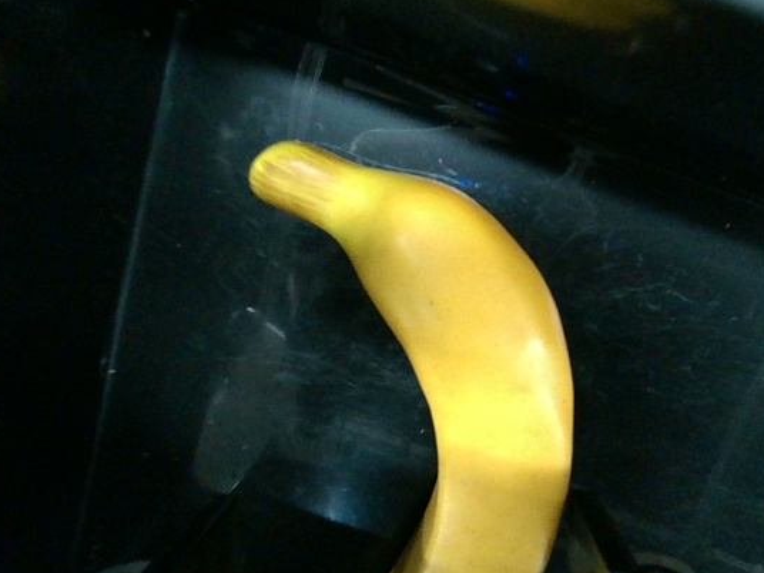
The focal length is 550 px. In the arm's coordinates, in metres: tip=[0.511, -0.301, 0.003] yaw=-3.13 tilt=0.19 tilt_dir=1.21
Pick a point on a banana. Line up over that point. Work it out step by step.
Banana: pixel (473, 361)
Where the gripper would land: (411, 481)
Error right in the picture ≈ 0.020 m
Error up in the picture ≈ 0.056 m
Picture right, in the arm's axes = (cos(yaw), sin(yaw)) = (cos(-3.13), sin(-3.13)) = (-1.000, -0.012)
Picture up, in the arm's axes = (-sin(yaw), cos(yaw)) = (0.012, -1.000)
Move = error right × picture right + error up × picture up = 0.020 × (-1.000, -0.012) + 0.056 × (0.012, -1.000) = (-0.019, -0.056) m
New position = tip + move = (0.511, -0.301) + (-0.019, -0.056) = (0.492, -0.357) m
Length of the move = √((-0.019)² + (-0.056)²) = 0.059 m
Lined up to begin with (within 0.02 m)? 0.059 ≥ 0.02, so no
